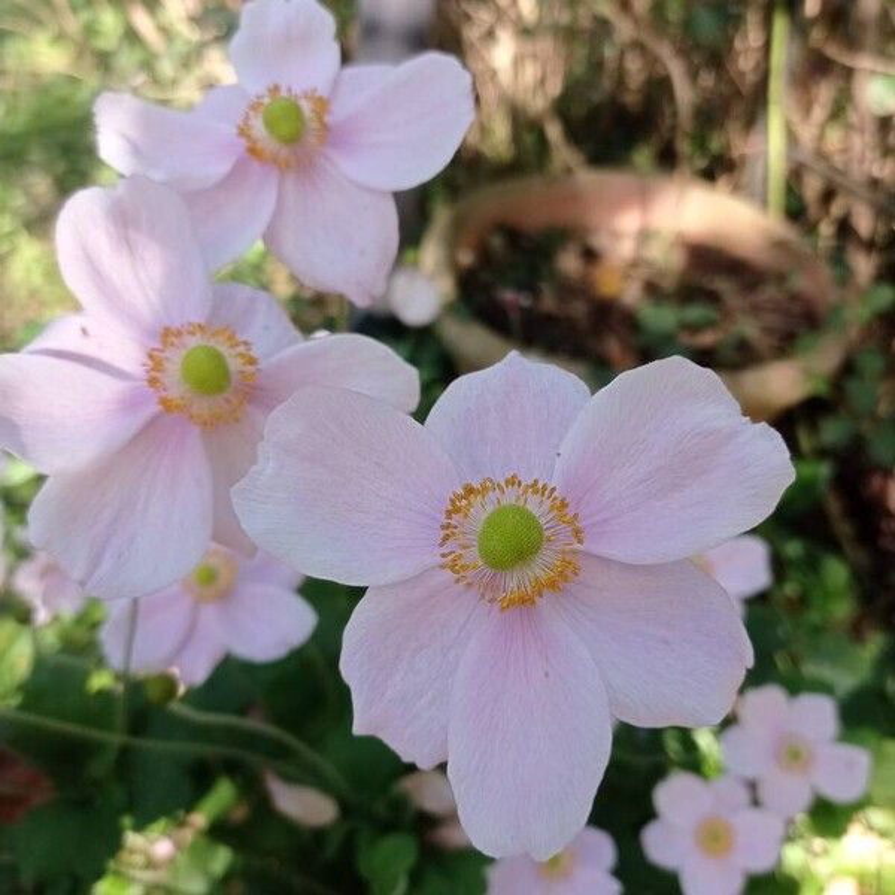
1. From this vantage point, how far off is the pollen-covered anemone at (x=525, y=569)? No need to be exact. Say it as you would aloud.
Eight inches
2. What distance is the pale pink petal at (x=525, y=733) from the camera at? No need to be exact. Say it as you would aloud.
Eight inches
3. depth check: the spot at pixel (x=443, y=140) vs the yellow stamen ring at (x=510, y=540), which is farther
The spot at pixel (x=443, y=140)
